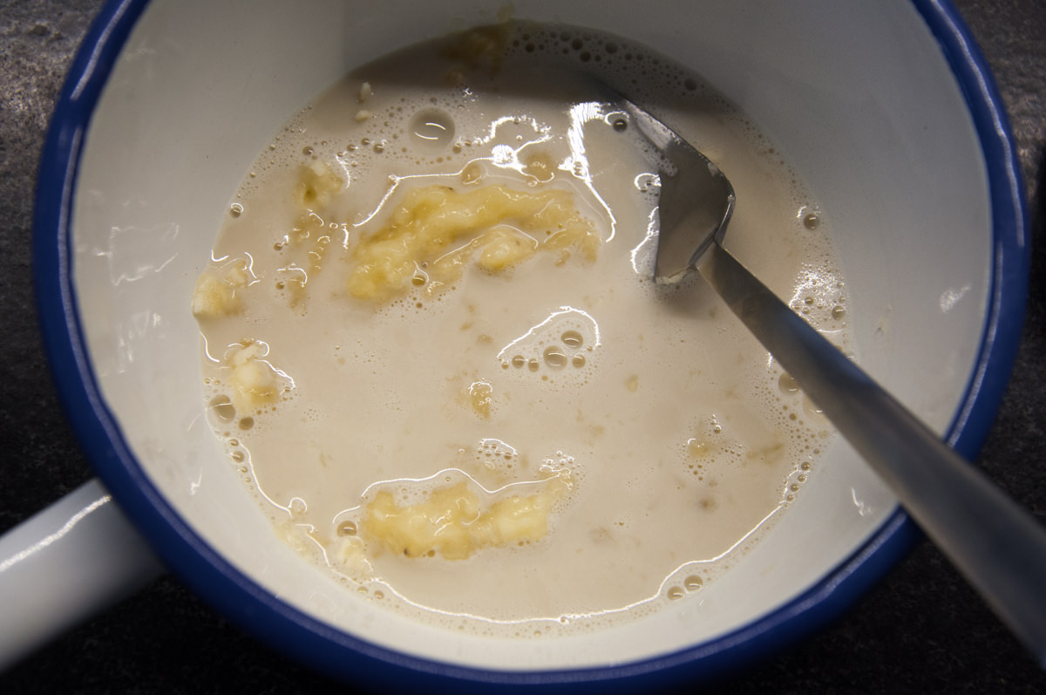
Prompt: How far does the banana chunk seen at (465, 235) extend at its longest? Reply in plain English.
Response: 1.4 inches.

